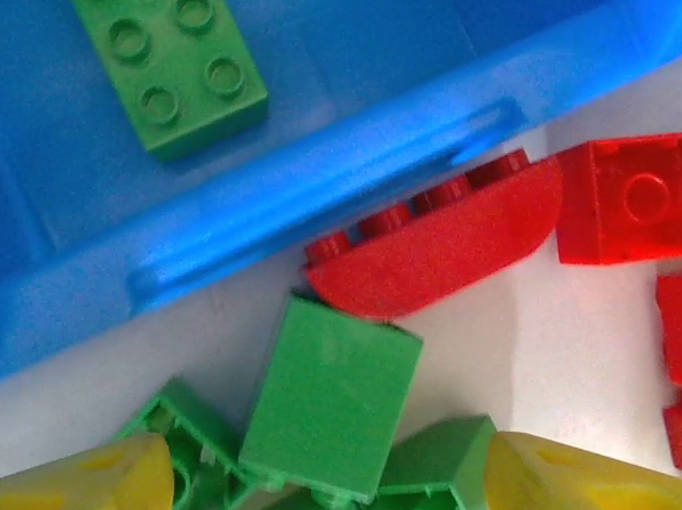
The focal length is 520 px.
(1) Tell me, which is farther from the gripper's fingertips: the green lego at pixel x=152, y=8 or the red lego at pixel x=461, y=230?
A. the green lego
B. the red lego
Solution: A
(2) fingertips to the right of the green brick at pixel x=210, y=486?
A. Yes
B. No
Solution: A
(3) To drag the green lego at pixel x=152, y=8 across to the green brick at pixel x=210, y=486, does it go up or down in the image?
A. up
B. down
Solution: B
